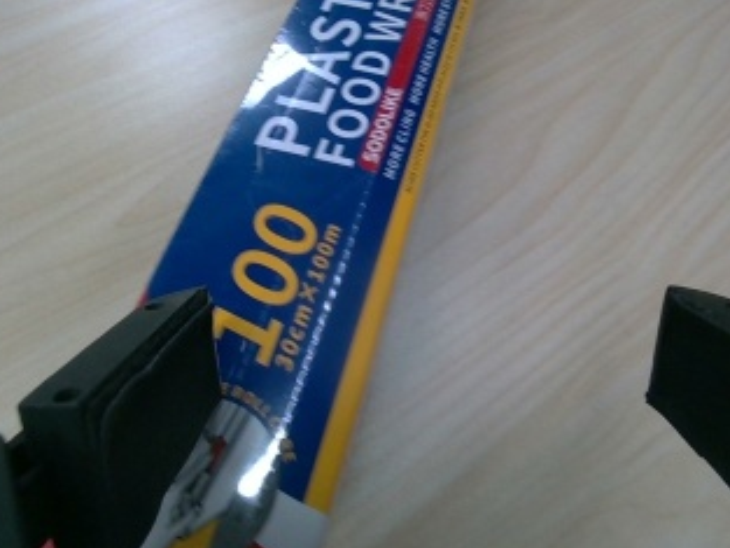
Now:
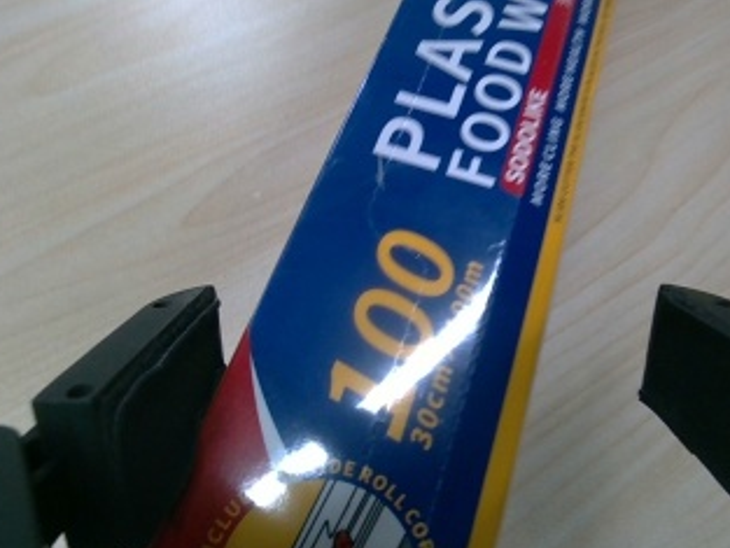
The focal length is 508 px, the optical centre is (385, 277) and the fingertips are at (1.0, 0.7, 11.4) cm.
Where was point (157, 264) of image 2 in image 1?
[94, 260]
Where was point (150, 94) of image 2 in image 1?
[86, 115]
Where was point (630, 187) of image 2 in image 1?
[519, 174]
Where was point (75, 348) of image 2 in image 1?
[18, 336]
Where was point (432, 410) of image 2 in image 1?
[293, 341]
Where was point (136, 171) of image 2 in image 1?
[75, 182]
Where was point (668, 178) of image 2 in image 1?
[552, 164]
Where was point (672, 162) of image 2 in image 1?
[556, 150]
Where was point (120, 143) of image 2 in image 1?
[60, 159]
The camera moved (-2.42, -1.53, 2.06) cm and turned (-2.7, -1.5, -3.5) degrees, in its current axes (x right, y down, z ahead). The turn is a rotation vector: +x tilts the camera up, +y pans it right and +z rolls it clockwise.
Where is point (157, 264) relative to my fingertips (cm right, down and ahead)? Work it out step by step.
In image 1: (94, 260)
Lens distortion: small
With the camera's turn undone = (94, 260) rotated by (2.7, 1.5, 3.5) degrees = (113, 219)
Shift in y = 219 − 264 = -45 px
Pixels from centre = 219 − 277 = -58 px
Depth = (focal length × move down − pixels from centre × move ahead) / shift = (508 × (-1.53) − (-58) × 2.06) / (-45) = (-777.24 − (-119.48)) / (-45) = -657.76 / (-45) = 14.6 cm
Right of the camera = (x − centre x) × depth / focal length = (157 − 385) × 14.6 / 508 = -6.6 cm
Down from the camera = (y − centre y) × depth / focal length = (264 − 277) × 14.6 / 508 = -0.4 cm
From the fingertips = (right, down, depth) − fingertips = (-6.6, -0.4, 14.6) − (1.0, 0.7, 11.4) = (-7.6, -1.1, 3.2) cm
Between the fingers? no
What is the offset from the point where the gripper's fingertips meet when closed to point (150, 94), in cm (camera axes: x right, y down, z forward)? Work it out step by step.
In image 1: (86, 115)
Lens distortion: small
With the camera's turn undone = (86, 115) rotated by (2.7, 1.5, 3.5) degrees = (110, 73)
Shift in x = 110 − 150 = -40 px
Pixels from centre = 110 − 385 = -275 px
Depth = (focal length × move right − pixels from centre × move ahead) / shift = (508 × (-2.42) − (-275) × 2.06) / (-40) = (-1229.36 − (-566.5)) / (-40) = -662.86 / (-40) = 16.6 cm
Right of the camera = (x − centre x) × depth / focal length = (150 − 385) × 16.6 / 508 = -7.7 cm
Down from the camera = (y − centre y) × depth / focal length = (94 − 277) × 16.6 / 508 = -6.0 cm
From the fingertips = (right, down, depth) − fingertips = (-7.7, -6.0, 16.6) − (1.0, 0.7, 11.4) = (-8.7, -6.7, 5.2) cm
Between the fingers? no
